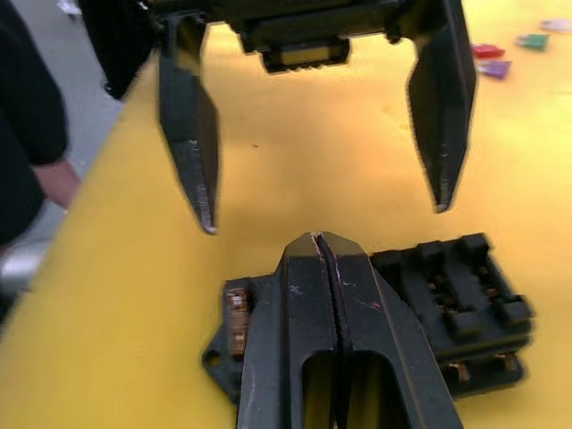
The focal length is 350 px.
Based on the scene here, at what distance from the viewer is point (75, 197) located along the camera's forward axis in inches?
6.85

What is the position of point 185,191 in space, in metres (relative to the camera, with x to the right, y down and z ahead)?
(-0.034, -0.007, 0.113)

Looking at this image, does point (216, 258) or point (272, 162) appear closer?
point (216, 258)

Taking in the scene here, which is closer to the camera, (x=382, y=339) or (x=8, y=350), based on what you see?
(x=382, y=339)

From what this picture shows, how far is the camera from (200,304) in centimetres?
13.3

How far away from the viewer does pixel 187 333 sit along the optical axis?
0.127m

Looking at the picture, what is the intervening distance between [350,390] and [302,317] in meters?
0.015

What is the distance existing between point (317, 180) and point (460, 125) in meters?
0.074

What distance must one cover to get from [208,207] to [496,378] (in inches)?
4.05

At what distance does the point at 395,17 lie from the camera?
123 mm

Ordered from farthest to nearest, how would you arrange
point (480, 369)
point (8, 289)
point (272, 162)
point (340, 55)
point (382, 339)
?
1. point (8, 289)
2. point (272, 162)
3. point (340, 55)
4. point (480, 369)
5. point (382, 339)

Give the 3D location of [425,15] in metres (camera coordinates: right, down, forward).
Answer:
(0.046, -0.067, 0.119)

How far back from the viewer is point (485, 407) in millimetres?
110

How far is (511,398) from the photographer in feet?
0.365

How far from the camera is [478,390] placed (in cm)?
10.6

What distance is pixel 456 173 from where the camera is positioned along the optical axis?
0.115 m

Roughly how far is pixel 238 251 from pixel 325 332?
9.1cm

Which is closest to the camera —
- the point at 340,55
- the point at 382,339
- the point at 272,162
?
the point at 382,339

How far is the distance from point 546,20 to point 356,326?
0.325 m

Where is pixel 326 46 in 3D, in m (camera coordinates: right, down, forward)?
(0.014, -0.063, 0.133)

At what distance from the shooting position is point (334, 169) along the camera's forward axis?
0.578ft

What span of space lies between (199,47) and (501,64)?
20.4 centimetres

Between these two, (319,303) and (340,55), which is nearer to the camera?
(319,303)
